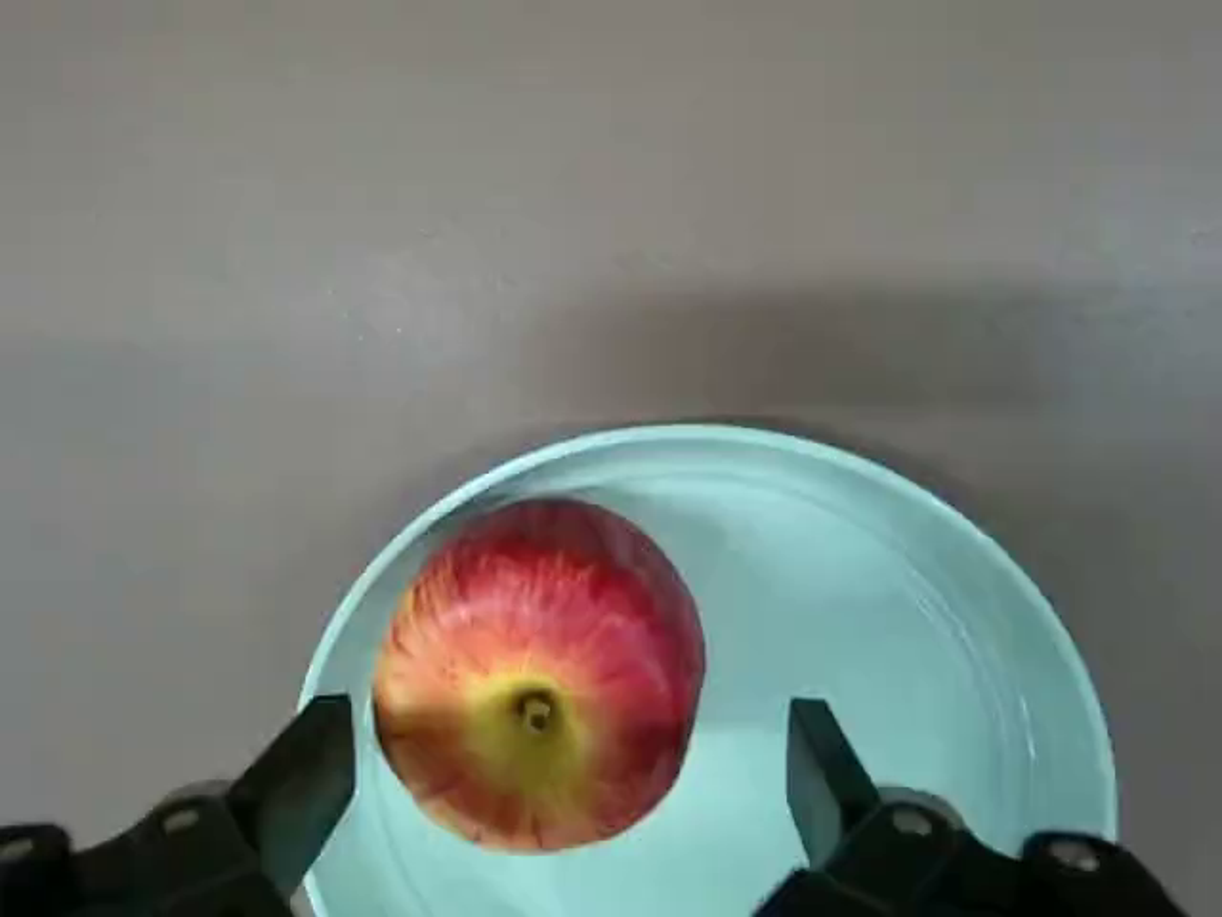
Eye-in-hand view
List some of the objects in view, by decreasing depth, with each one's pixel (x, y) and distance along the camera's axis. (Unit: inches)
- light turquoise plate: [814, 570]; 7.2 in
- red apple: [537, 682]; 5.5 in

